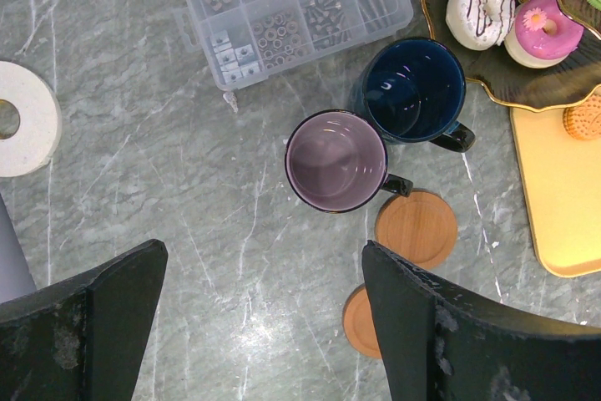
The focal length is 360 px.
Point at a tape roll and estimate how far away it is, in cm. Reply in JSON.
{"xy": [2, 119], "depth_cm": 38.6}
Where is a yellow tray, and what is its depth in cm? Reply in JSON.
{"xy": [583, 217], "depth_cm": 40.0}
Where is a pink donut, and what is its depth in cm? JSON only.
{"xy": [545, 29], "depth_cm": 35.1}
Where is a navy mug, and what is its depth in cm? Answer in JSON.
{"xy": [413, 88], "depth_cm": 37.7}
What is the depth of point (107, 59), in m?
0.384
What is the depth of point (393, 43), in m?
0.301
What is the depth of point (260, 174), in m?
0.396
